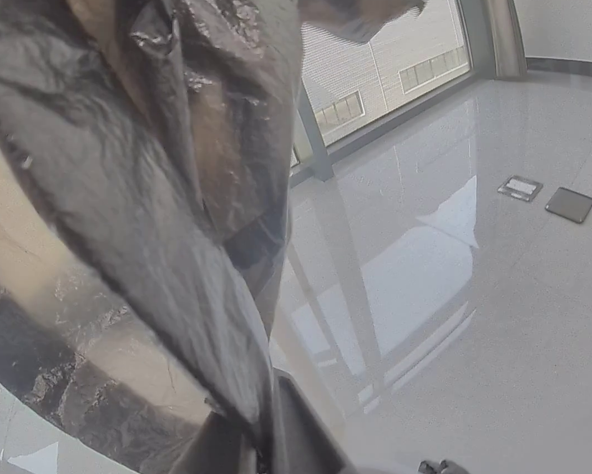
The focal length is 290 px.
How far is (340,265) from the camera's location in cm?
81.3

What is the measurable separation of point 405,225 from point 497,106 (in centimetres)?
103.6

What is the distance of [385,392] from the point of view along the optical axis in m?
0.51

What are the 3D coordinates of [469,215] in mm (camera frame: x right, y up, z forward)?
(512, 58, 788)

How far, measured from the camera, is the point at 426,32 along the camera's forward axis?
139.3 centimetres

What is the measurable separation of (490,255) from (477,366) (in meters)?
0.30

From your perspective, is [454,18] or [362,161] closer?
[362,161]

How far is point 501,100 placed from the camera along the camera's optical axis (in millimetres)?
1295

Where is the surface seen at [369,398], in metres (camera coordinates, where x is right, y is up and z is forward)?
(0.146, -0.308, 0.511)

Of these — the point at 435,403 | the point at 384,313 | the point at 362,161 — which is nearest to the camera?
the point at 435,403

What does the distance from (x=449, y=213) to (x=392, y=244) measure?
212 millimetres

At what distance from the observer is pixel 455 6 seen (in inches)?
56.05

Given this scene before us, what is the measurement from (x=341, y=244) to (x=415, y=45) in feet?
4.38

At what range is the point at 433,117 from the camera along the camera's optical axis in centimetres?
137.4

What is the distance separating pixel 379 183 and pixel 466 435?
33.81 inches

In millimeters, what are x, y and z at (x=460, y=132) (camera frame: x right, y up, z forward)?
(753, 456, 1173)

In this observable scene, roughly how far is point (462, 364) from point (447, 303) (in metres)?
0.15

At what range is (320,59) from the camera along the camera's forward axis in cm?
116.8

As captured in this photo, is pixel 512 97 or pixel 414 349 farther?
pixel 512 97

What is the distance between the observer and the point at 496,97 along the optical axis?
52.89 inches

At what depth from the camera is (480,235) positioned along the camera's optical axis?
0.72 meters

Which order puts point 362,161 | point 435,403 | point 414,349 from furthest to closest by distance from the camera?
point 362,161 > point 414,349 > point 435,403

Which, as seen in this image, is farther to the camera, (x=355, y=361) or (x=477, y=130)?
(x=477, y=130)
